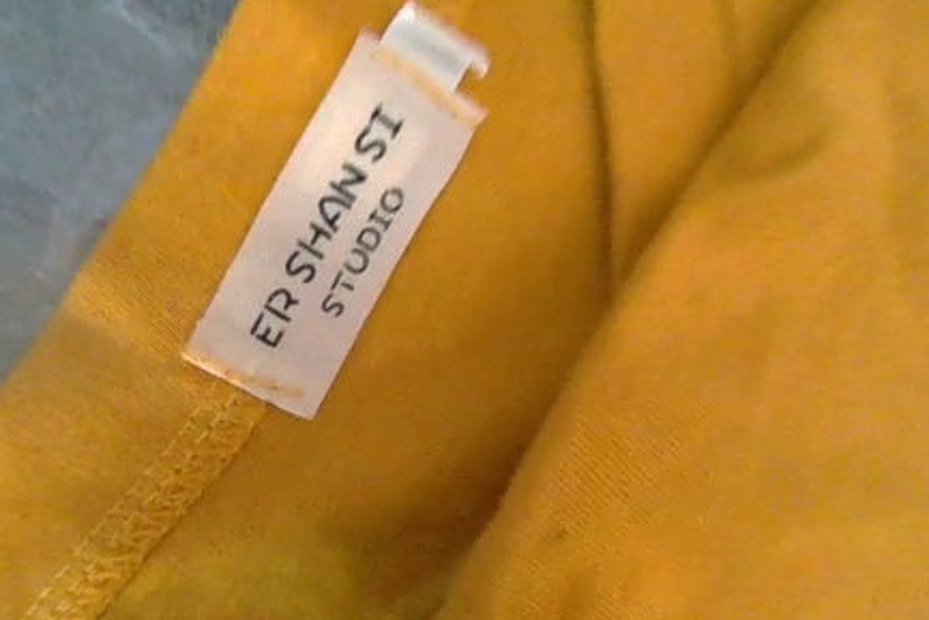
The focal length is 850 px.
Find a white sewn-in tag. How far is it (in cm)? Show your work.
Location: (337, 226)
Endpoints: (244, 388), (449, 29)
Apparent size = √((449 - 244)² + (388 - 29)²) = 413 px
Physical size ≈ 4.7 cm
Depth = focal length · physical size / apparent size = 850 · 4.7 / 413 = 9.7 cm
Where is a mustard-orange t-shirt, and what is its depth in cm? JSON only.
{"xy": [784, 408], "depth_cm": 10.0}
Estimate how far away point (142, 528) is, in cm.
9.8
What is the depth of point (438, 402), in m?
0.10
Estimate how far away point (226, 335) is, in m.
0.10
